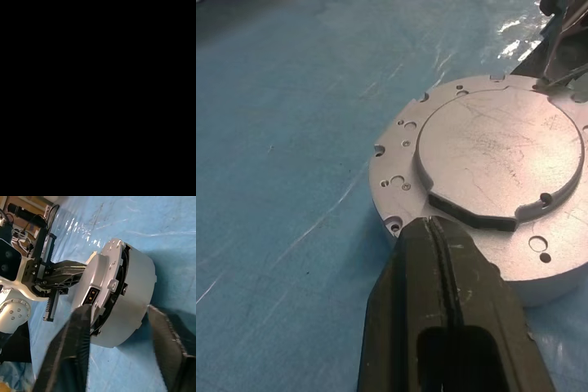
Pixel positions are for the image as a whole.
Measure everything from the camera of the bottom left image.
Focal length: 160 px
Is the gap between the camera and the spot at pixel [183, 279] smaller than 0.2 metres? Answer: yes
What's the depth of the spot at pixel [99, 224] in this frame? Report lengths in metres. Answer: 0.282 metres
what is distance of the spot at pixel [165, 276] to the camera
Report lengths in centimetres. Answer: 12.9 centimetres
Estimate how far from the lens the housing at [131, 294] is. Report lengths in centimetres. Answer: 10.6 centimetres
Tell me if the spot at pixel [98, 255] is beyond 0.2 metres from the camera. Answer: no
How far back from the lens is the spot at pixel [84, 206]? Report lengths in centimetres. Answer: 38.7 centimetres
